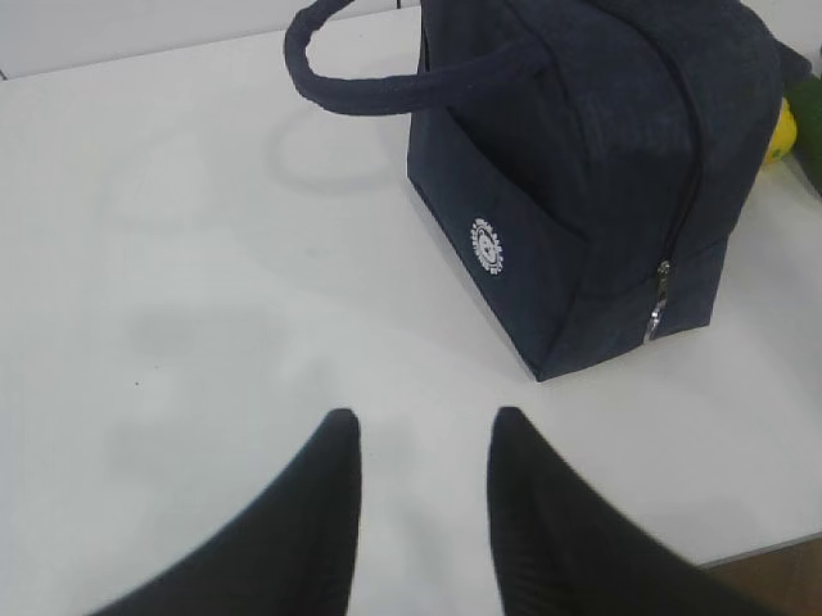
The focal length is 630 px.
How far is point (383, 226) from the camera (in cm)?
47.9
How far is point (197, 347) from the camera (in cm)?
42.2
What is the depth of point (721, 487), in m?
0.35
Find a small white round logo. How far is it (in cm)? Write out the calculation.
Location: (484, 245)
Opposite edges: (480, 219), (494, 275)
Size in the image = √((494 - 480)² + (275 - 219)²) = 58 px
Physical size ≈ 3.6 cm
Depth = focal length × physical size / size in the image = 630 × 3.6 / 58 = 39.1 cm
